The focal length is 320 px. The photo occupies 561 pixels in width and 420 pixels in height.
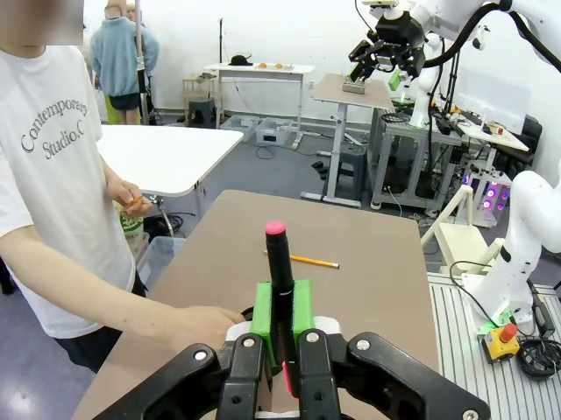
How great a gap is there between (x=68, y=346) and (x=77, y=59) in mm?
667

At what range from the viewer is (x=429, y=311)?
62.1 cm

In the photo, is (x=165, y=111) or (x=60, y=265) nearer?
(x=60, y=265)

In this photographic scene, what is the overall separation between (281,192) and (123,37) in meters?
1.929

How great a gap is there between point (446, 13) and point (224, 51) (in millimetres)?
3987

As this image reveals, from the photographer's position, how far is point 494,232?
246.3 cm

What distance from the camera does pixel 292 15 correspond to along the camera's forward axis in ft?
11.388

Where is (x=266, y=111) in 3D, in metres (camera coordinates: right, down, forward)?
(-0.218, -1.485, 4.356)

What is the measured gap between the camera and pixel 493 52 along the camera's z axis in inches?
116.94

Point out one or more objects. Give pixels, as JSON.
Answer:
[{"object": "black pen", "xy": [279, 263]}]

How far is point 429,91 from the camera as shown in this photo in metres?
2.050

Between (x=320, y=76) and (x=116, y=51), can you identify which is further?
(x=320, y=76)

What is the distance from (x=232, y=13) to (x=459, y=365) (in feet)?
14.146

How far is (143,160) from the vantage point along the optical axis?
115.8 centimetres

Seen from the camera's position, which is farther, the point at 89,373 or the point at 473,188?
the point at 473,188

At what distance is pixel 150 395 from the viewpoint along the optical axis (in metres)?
0.078

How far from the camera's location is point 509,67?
2.993 m

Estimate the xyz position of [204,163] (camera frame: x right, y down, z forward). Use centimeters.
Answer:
(-28.7, -19.6, 114.4)
